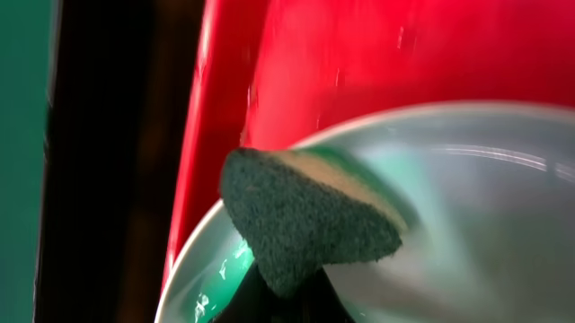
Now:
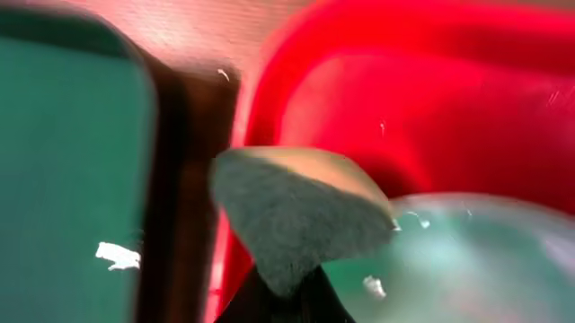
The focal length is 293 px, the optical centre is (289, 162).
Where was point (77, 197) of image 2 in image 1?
[20, 125]
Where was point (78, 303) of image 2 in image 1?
[23, 256]
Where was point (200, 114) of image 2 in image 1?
[165, 15]
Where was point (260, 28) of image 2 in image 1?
out of view
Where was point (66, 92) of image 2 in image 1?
out of view
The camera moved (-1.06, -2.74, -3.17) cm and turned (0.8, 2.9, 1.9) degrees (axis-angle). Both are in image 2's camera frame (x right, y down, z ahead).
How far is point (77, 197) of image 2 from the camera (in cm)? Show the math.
Match in image 1: (20, 125)
Lens distortion: small
Corrected for the turn = (20, 125) rotated by (-0.8, -2.9, -1.9) degrees = (-9, 137)
Shift in x = -9 − 77 = -86 px
Pixels from centre = -9 − 289 = -298 px
Depth = (focal length × move right − pixels from centre × move ahead) / shift = (293 × (-1.06) − (-298) × (-3.17)) / (-86) = (-310.58 − 944.66) / (-86) = -1255.24 / (-86) = 14.6 cm
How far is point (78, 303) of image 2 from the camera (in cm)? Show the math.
Match in image 1: (23, 256)
Lens distortion: small
Corrected for the turn = (23, 256) rotated by (-0.8, -2.9, -1.9) degrees = (-3, 275)
Shift in x = -3 − 78 = -81 px
Pixels from centre = -3 − 289 = -292 px
Depth = (focal length × move right − pixels from centre × move ahead) / shift = (293 × (-1.06) − (-292) × (-3.17)) / (-81) = (-310.58 − 925.64) / (-81) = -1236.22 / (-81) = 15.3 cm
